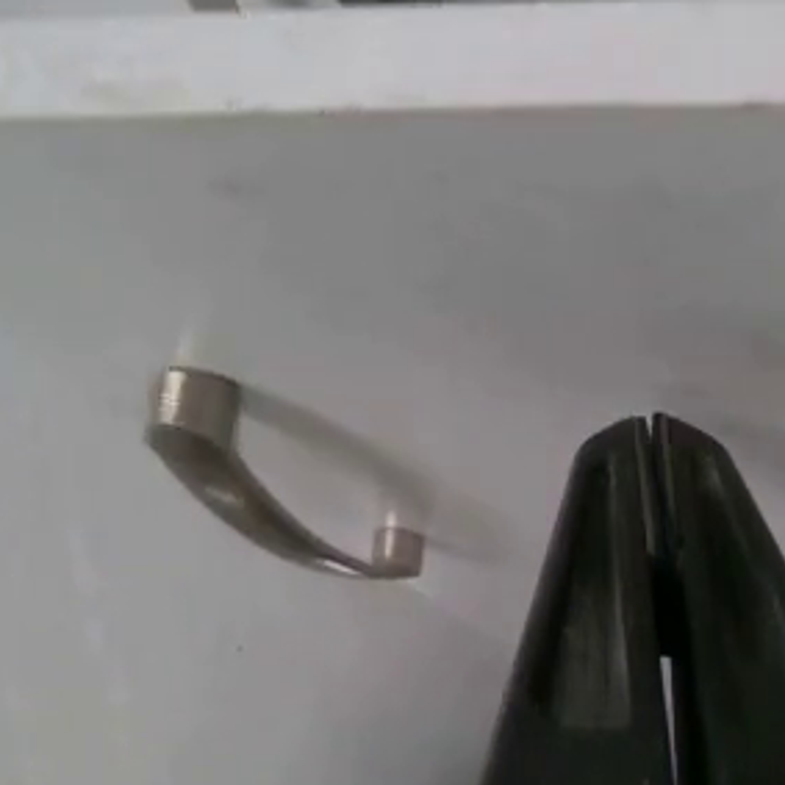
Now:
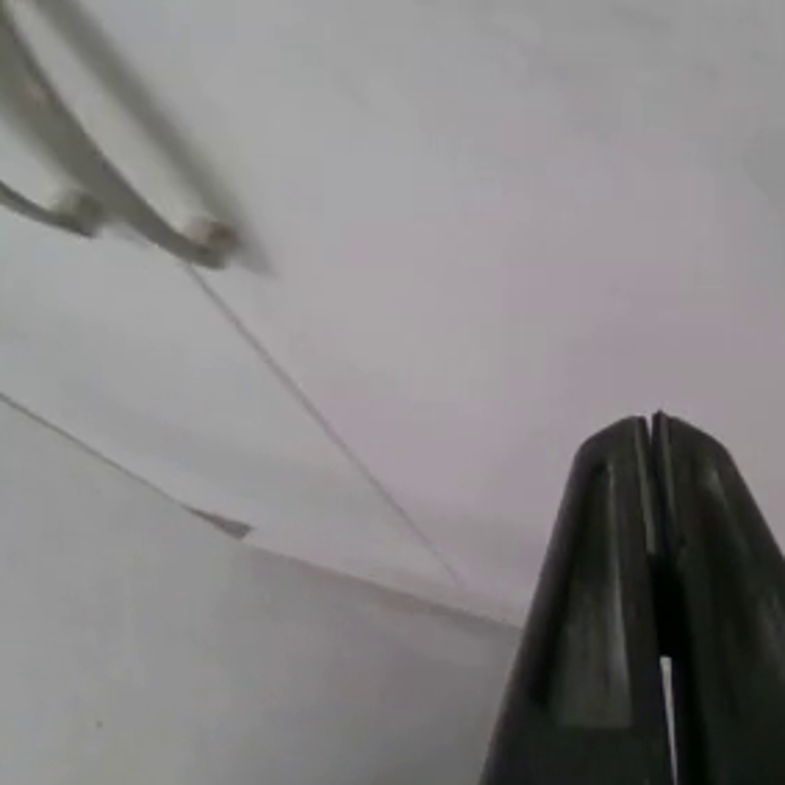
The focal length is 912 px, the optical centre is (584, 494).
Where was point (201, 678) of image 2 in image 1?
[344, 616]
